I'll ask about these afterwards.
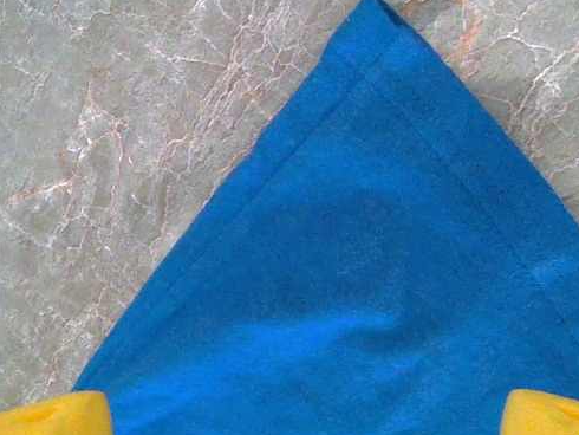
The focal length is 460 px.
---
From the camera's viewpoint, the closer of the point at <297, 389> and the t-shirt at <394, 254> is the t-shirt at <394, 254>.
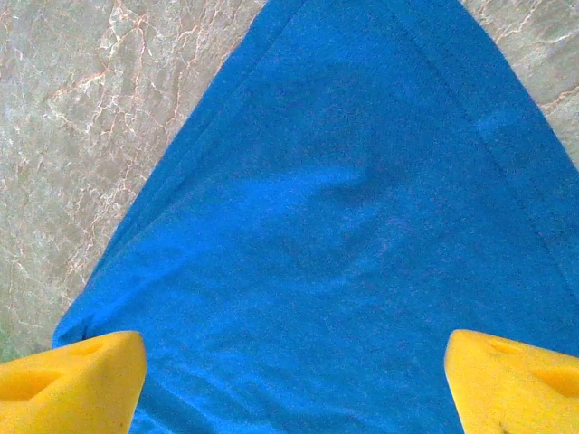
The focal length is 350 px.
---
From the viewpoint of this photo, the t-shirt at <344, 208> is 14.9 centimetres away.
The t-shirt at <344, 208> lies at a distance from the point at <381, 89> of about 4.9 centimetres.
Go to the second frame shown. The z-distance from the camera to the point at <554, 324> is 13.1 centimetres.
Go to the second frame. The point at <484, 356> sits 7.6 centimetres from the camera.
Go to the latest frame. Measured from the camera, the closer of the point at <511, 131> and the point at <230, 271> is the point at <511, 131>.
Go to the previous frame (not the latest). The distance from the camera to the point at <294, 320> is 16.6 centimetres.
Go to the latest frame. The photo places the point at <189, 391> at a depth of 21.6 centimetres.
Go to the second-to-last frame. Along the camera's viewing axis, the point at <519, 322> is 13.8 centimetres out.
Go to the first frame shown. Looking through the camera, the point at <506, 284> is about 13.7 centimetres away.
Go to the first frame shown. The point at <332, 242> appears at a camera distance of 15.5 centimetres.
